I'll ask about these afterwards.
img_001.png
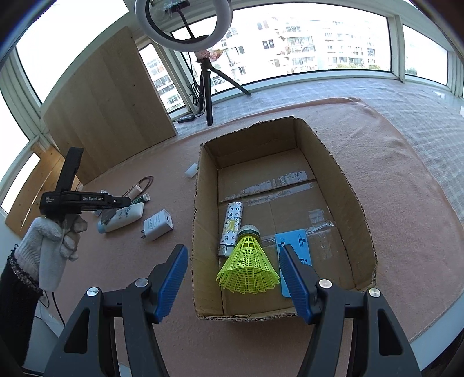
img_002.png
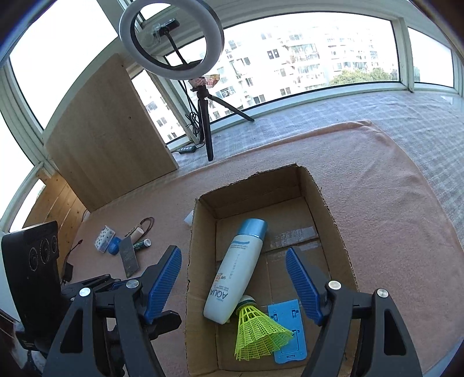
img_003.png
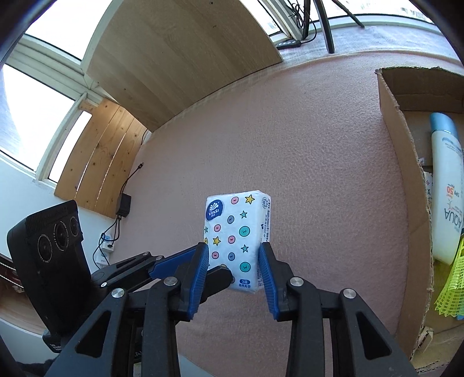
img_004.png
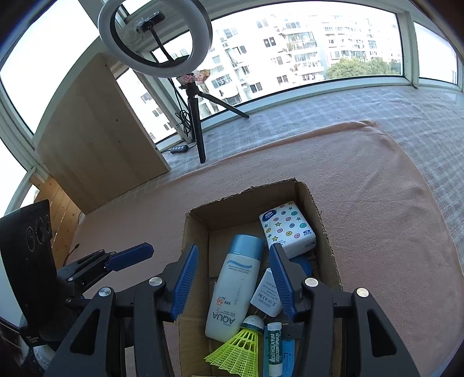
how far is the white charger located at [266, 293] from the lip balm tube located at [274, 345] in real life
6.4 cm.
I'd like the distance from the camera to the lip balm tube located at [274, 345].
14.1 cm.
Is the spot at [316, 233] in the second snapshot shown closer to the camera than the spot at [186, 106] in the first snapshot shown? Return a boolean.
True
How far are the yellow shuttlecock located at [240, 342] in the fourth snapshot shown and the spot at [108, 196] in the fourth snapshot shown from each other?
63.7 cm.
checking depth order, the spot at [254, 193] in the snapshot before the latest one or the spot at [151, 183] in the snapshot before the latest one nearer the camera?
The spot at [254, 193] in the snapshot before the latest one.
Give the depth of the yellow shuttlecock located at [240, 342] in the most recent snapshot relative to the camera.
14.8 cm.
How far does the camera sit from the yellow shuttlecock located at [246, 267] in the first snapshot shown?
15.2 cm.
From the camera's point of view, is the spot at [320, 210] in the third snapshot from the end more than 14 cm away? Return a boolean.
True
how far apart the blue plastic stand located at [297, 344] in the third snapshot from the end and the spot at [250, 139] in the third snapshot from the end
44.2 cm.
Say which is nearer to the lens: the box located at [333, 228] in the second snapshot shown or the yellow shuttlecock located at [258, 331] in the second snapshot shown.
The yellow shuttlecock.
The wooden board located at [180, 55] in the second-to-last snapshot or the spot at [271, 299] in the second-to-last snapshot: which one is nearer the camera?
The spot at [271, 299] in the second-to-last snapshot.
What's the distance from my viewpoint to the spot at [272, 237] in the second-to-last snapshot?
19.1 cm.
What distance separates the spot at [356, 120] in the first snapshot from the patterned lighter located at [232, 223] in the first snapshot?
34.6 cm.
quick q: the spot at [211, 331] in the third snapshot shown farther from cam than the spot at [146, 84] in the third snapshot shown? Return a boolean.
False
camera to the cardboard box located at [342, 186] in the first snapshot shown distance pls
16.9 cm.
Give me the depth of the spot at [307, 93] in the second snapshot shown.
47.7 cm.
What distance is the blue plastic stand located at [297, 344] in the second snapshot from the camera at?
13.9 cm.
